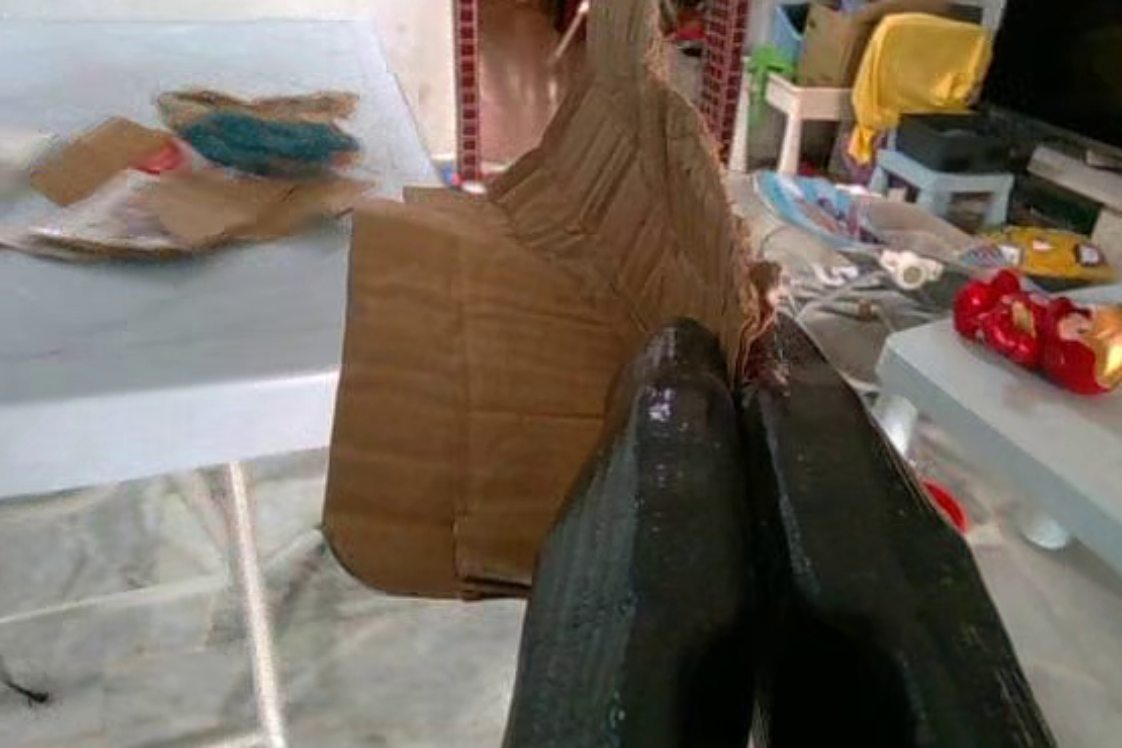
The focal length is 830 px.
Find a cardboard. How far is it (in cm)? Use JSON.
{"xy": [498, 310], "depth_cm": 14.2}
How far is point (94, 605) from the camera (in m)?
1.071
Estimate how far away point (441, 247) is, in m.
0.150
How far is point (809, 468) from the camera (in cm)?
6.5
